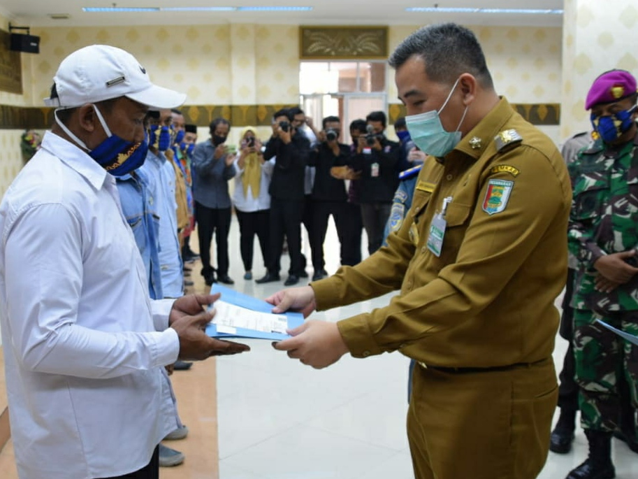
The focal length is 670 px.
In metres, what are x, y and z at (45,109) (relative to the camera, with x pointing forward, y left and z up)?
(12.99, 5.36, 2.54)

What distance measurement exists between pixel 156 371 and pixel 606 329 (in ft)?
6.21

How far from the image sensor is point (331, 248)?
8.80 meters

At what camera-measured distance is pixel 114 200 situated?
1478 millimetres

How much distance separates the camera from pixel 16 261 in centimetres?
125

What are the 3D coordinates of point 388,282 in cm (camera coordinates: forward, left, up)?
(190, -19, -12)

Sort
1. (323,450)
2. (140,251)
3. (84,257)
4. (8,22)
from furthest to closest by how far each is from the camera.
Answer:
1. (8,22)
2. (323,450)
3. (140,251)
4. (84,257)

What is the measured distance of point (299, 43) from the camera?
522 inches

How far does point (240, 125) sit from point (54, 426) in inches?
482

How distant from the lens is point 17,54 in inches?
490

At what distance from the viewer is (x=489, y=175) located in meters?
1.47

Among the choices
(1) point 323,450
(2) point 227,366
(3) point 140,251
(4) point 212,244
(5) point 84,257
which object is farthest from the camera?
(4) point 212,244

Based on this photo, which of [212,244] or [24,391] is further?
[212,244]

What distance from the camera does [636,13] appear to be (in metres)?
5.80

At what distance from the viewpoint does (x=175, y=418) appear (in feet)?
6.49

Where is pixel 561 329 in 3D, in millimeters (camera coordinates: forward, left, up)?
(3494, -1248, -464)

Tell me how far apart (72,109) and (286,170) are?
17.2ft

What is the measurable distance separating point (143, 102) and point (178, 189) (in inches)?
146

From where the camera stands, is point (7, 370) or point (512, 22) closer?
point (7, 370)

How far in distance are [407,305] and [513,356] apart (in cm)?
27

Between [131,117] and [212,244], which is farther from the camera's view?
[212,244]

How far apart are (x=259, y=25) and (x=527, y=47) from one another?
18.1 ft

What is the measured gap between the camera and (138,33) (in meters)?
13.0
